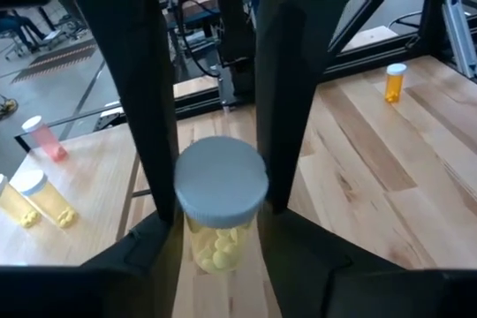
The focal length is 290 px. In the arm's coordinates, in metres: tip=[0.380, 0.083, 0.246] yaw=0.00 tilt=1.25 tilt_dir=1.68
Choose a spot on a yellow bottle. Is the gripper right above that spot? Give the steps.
Yellow bottle: at (219, 208)
Spot straight below the gripper: (226, 211)
Offset right in the image ~ 0.004 m
Offset up in the image ~ -0.021 m
Image right, in the arm's axes = (cos(yaw), sin(yaw)) = (cos(0.00), sin(0.00)) = (1.000, 0.000)
Image up, in the arm's axes = (-sin(yaw), cos(yaw)) = (0.000, 1.000)
Move = offset right * image right + offset up * image up = 0.004 * (1.000, 0.000) + (-0.021) * (0.000, 1.000) = (0.004, -0.021) m
Goal = tip + move = (0.380, 0.083) + (0.004, -0.021) = (0.384, 0.062) m
Length of the move = sqrt(0.004**2 + (-0.021)**2) = 0.021 m
Lined up (within 0.02 m)? 0.021 >= 0.02, so no
